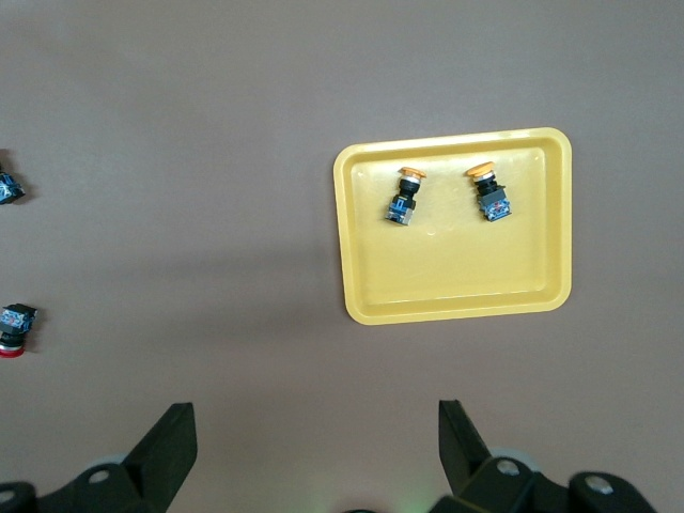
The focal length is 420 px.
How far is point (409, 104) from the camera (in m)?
0.586
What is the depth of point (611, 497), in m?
0.091
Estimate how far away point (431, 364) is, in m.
0.652
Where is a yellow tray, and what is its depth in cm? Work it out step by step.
Pixel: (452, 264)
Edge pixels: (340, 236), (571, 217)
Span in the image = sqrt((571 - 340)^2 + (236 - 217)^2) = 232 px
Real span: about 33.2 cm
Distance = focal length * real span / span in the image = 420 * 33.2 / 232 = 60.1 cm
